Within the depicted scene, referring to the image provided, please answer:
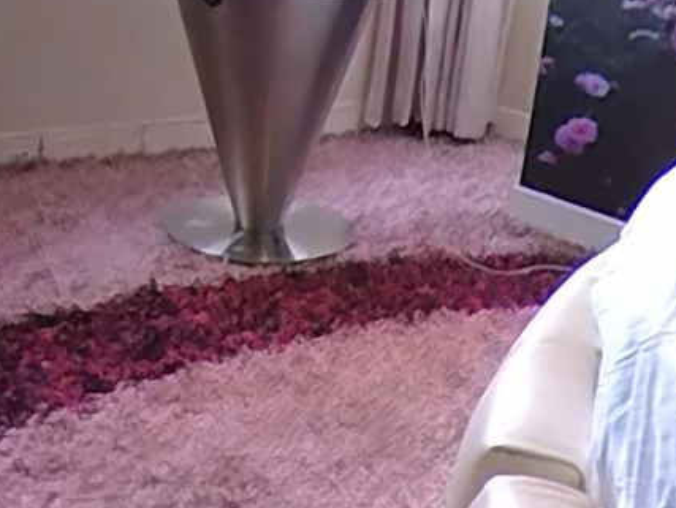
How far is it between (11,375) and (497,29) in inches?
78.45

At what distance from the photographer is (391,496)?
110.5cm

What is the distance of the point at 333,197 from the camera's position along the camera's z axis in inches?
84.35

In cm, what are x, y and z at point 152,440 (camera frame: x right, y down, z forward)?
(-23.4, 23.5, 115.7)

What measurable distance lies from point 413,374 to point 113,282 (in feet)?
1.833

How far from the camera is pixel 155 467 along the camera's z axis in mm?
1105

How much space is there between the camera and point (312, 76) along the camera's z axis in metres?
1.787

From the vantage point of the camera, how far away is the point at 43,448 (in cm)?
111.4

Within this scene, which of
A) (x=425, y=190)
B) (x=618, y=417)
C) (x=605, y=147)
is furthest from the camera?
(x=425, y=190)

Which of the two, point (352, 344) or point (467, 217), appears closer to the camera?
point (352, 344)

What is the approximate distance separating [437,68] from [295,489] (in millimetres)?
1932

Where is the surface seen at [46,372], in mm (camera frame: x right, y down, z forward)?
(-411, 167, 1287)

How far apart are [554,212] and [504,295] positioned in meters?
0.348

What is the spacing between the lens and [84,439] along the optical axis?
1.148 metres

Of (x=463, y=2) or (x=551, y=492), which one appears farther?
(x=463, y=2)

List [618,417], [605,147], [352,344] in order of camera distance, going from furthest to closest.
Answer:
1. [605,147]
2. [352,344]
3. [618,417]

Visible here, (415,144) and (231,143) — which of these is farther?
(415,144)

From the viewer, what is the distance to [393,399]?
51.79 inches

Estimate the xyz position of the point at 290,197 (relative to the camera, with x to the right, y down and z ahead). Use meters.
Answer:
(-0.101, -0.121, 1.944)

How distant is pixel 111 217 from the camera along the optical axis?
1933mm

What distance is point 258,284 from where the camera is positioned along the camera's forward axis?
1.618 meters

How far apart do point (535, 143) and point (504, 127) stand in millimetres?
892

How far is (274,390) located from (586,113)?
0.981m
